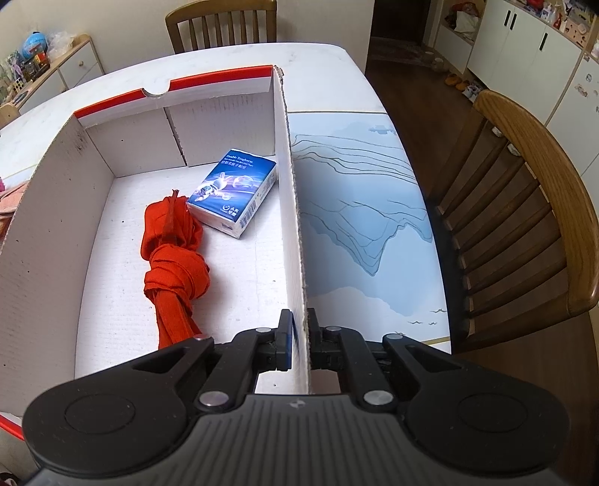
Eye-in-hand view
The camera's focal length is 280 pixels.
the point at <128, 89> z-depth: 377 mm
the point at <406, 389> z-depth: 64 mm
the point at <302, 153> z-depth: 269 mm
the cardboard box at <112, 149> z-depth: 225 mm
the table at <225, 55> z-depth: 409 mm
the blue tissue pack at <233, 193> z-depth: 216 mm
